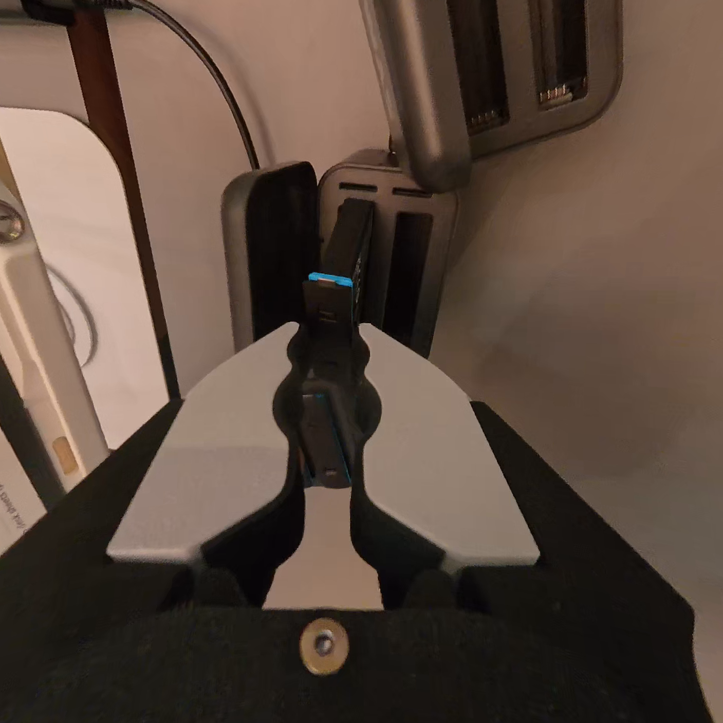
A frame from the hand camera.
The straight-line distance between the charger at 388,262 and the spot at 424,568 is 106mm.
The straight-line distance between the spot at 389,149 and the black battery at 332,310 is 86mm.
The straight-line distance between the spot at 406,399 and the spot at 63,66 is 214mm.
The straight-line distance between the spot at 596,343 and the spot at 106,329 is 272mm.
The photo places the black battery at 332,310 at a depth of 128mm.
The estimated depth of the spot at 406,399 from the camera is 96mm.
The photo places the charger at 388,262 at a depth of 148mm.
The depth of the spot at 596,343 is 204mm.
